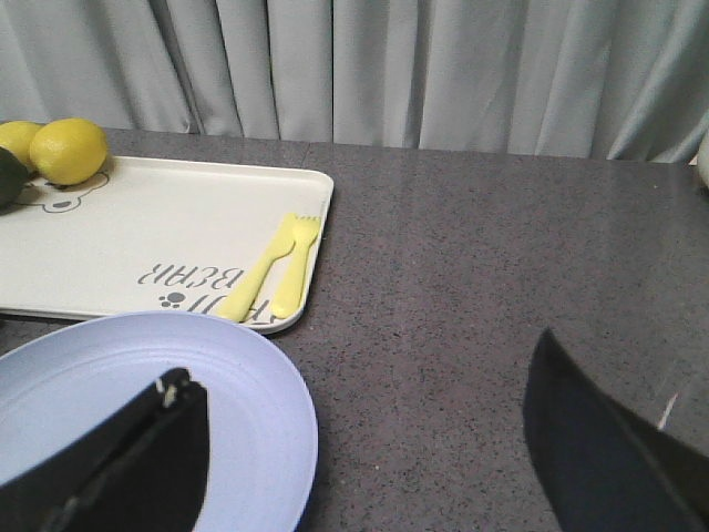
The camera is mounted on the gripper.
- the spot at pixel (707, 402) camera distance: 15 in.
- 3D distance between the spot at pixel (115, 51) and the spot at pixel (329, 48): 11 in.
- more distant: the spot at pixel (71, 22) or the spot at pixel (495, 439): The spot at pixel (71, 22).
- the spot at pixel (329, 48) observed depth: 25 in.
